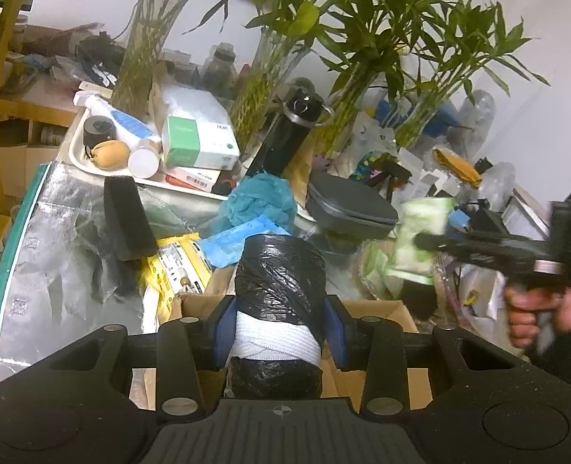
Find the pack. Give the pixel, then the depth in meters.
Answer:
(422,221), 0.342 meters

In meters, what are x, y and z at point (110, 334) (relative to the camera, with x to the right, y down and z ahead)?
(-0.050, 0.029, 0.086)

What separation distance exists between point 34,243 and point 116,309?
149 mm

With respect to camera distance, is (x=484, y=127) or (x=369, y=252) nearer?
(x=369, y=252)

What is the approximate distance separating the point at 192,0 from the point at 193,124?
2.103 feet

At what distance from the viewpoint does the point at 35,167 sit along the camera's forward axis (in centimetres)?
76.5

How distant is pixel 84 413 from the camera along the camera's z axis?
5.2 centimetres

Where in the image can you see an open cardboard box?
[382,315]

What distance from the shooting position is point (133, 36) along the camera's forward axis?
0.520 m

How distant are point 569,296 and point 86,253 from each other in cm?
58.6

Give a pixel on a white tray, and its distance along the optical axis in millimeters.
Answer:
[75,151], 501 millimeters

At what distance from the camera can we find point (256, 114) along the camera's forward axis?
687 millimetres

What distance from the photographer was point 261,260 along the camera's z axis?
0.137 meters

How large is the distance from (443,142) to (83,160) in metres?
1.102

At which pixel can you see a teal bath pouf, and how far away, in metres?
[261,203], 0.544 metres

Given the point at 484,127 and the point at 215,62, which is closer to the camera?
the point at 215,62

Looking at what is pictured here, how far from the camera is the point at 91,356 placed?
0.079m

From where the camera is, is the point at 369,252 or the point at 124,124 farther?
the point at 369,252

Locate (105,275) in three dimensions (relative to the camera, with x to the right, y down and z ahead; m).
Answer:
(-0.233, 0.057, 0.402)

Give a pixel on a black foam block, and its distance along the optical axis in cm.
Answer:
(128, 217), 41.1 cm

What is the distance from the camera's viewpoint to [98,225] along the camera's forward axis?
44.9 cm

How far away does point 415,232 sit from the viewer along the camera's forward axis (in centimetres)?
34.6
